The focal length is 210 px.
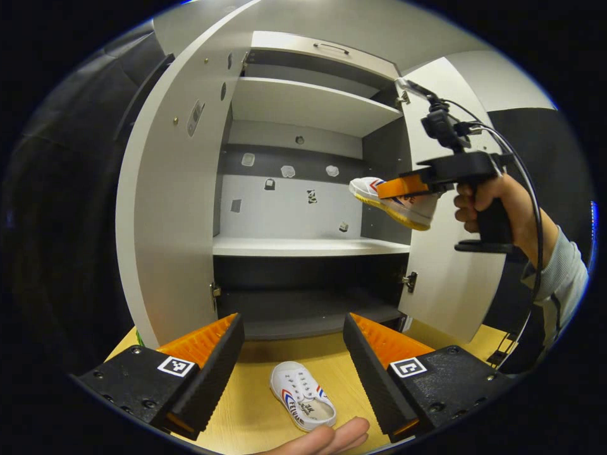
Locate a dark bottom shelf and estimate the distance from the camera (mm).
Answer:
(301, 312), 459 mm

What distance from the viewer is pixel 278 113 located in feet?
1.824

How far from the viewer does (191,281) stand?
8.19 inches

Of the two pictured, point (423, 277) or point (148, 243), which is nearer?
point (148, 243)

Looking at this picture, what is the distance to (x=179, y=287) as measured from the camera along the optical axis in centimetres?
16.3

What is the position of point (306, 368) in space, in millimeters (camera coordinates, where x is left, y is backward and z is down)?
(-13, -366, 376)

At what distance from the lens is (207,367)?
0.067 metres

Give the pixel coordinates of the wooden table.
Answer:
[250, 404]

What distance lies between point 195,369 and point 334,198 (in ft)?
2.281

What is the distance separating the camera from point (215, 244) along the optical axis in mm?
378

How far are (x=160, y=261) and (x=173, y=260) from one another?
0.031 meters

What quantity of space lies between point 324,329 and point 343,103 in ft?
2.216

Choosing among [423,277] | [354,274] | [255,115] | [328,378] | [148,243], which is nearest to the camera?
[148,243]

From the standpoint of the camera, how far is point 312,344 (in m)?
0.468

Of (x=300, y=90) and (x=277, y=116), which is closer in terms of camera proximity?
(x=300, y=90)

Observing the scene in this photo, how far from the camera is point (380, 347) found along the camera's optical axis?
9.1cm

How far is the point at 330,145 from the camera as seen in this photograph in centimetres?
68.4

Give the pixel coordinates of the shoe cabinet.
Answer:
(308, 246)

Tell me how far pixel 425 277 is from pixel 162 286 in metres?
0.499

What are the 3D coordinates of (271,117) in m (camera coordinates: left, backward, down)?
(0.103, -0.578, -0.421)
